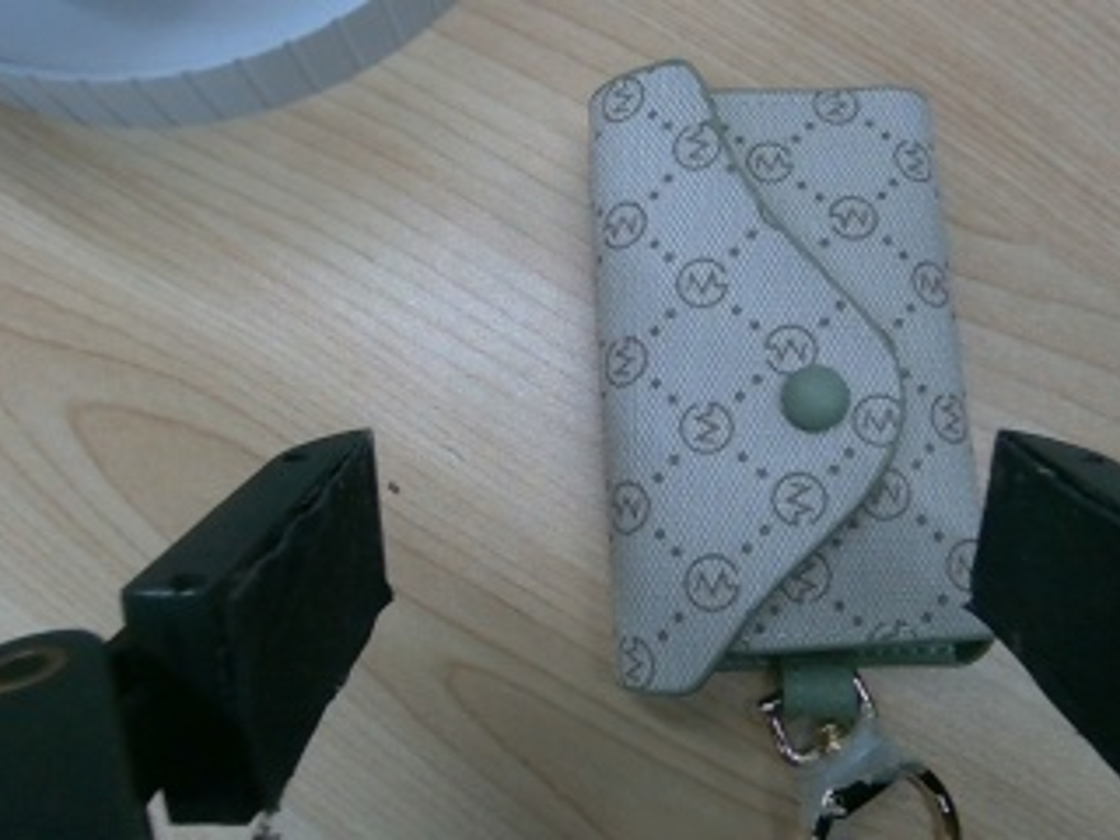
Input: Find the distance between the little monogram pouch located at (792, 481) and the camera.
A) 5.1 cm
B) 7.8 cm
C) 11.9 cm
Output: C)
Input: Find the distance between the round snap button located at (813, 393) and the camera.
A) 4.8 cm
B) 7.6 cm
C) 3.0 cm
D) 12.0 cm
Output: D)
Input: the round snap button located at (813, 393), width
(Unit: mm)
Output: 11 mm.
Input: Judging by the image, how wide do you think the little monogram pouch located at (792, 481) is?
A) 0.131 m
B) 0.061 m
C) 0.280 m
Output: B)
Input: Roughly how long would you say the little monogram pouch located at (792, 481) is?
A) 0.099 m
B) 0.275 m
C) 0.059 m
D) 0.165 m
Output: A)
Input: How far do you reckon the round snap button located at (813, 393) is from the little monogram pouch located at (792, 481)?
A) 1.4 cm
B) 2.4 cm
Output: A)
